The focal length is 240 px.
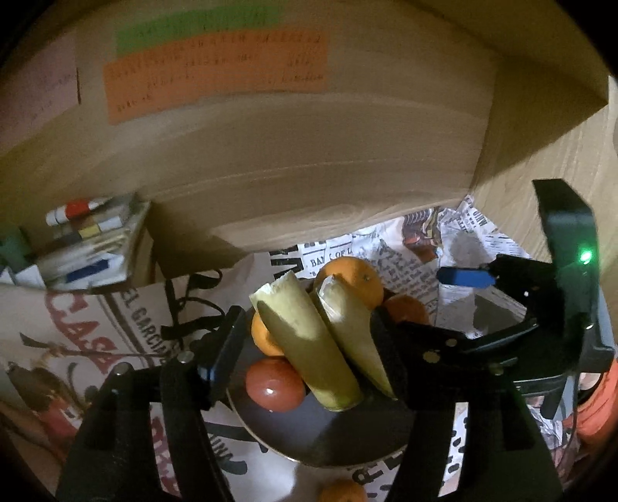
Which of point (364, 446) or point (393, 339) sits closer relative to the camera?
point (393, 339)

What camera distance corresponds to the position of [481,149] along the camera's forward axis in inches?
12.40

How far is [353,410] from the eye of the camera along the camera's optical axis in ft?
0.52

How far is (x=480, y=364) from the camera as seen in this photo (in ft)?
0.32

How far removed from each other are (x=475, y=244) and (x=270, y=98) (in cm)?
39.4

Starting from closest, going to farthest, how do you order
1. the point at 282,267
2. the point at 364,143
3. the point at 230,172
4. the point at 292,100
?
the point at 292,100
the point at 230,172
the point at 364,143
the point at 282,267

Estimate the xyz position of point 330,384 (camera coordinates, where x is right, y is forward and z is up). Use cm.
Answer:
(1.4, 14.2, -9.1)

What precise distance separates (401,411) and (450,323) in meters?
0.13

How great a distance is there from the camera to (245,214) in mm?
251

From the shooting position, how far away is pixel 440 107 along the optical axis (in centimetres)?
24.2

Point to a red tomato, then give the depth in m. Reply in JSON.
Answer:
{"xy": [275, 389], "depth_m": 0.138}

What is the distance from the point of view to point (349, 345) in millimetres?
157

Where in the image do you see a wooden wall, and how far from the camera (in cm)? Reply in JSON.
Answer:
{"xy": [309, 174], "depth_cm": 25.0}

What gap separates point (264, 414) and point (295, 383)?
0.04m

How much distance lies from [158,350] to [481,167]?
1.718ft

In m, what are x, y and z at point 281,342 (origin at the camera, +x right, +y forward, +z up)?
(-0.017, 0.140, -0.059)

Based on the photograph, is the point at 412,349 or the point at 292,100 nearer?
the point at 412,349

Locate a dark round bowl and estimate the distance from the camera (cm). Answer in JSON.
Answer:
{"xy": [328, 440], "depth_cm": 13.3}

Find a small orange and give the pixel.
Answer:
(342, 491)

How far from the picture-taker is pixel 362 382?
168mm

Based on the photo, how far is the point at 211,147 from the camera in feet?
0.63
